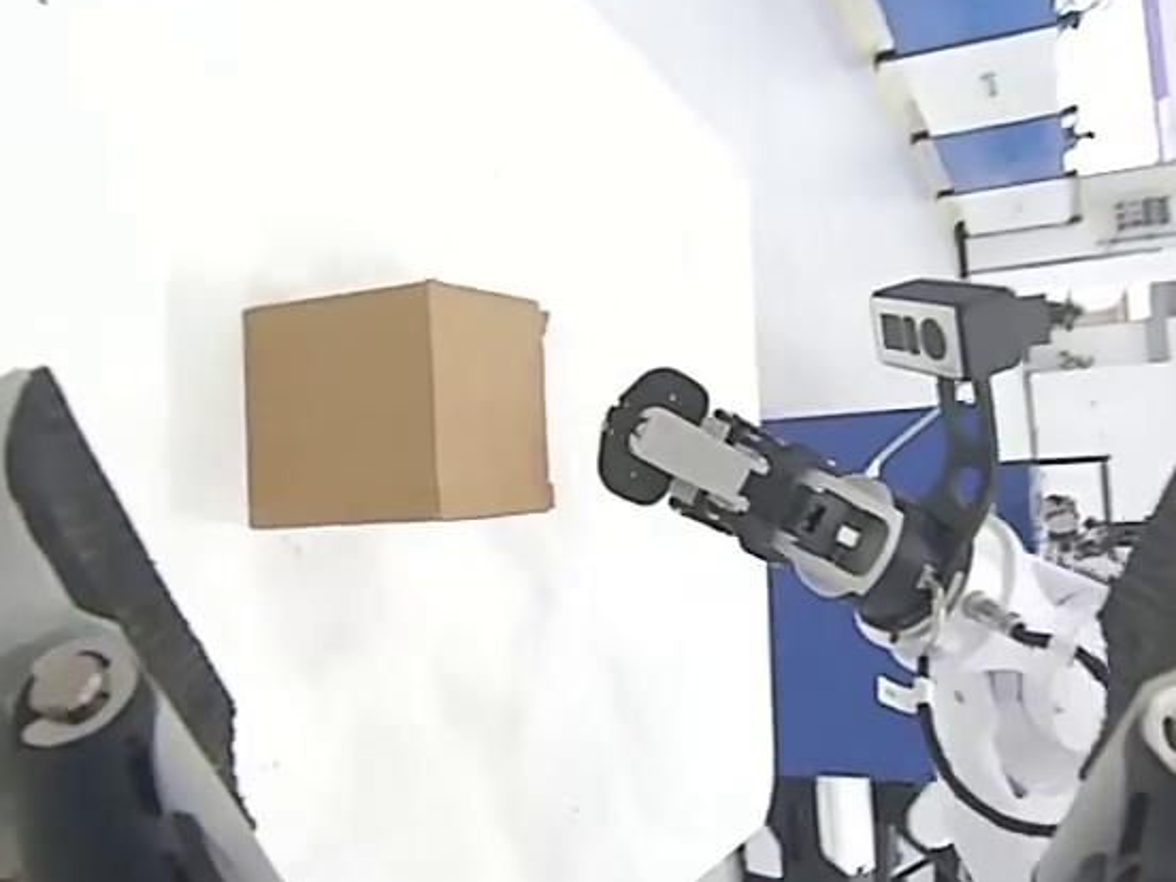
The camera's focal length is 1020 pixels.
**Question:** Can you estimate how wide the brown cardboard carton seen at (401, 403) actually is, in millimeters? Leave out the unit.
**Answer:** 107

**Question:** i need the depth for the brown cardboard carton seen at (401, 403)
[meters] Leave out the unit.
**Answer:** 0.339

